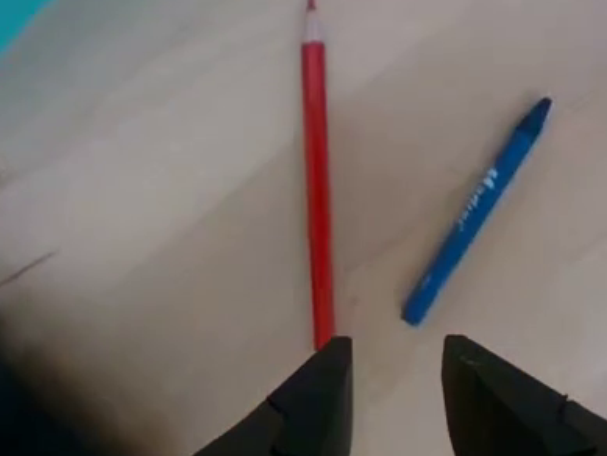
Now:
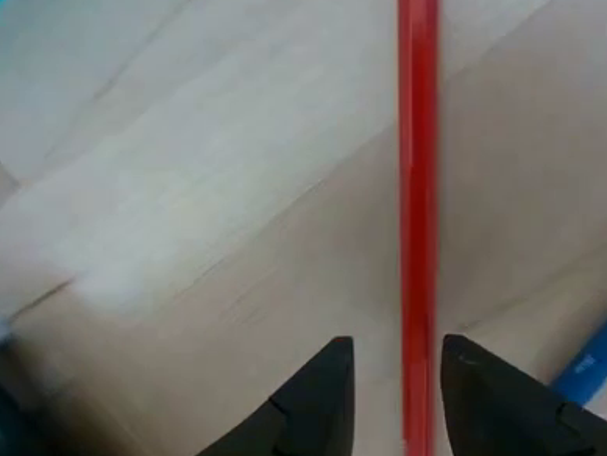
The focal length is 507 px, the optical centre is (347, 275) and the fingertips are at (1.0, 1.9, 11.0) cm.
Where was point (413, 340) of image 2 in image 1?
[321, 280]
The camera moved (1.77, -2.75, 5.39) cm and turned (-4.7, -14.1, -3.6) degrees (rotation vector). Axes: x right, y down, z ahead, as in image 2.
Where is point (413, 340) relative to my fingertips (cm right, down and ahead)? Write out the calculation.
In image 1: (321, 280)
Lens distortion: small
With the camera's turn undone = (321, 280) rotated by (4.7, 14.1, 3.6) degrees = (448, 240)
Shift in y = 240 - 340 = -100 px
Pixels from centre = 240 - 275 = -35 px
Depth = (focal length * move down - pixels from centre * move ahead) / shift = (507 * (-2.75) - (-35) * 5.39) / (-100) = (-1394.25 - (-188.65)) / (-100) = -1205.6 / (-100) = 12.1 cm
Right of the camera = (x - centre x) * depth / focal length = (413 - 347) * 12.1 / 507 = 1.6 cm
Down from the camera = (y - centre y) * depth / focal length = (340 - 275) * 12.1 / 507 = 1.6 cm
Offset = (right, down, depth) - fingertips = (1.6, 1.6, 12.1) - (1.0, 1.9, 11.0) = (0.6, -0.3, 1.1) cm
Is that point where the fingertips would close? maybe
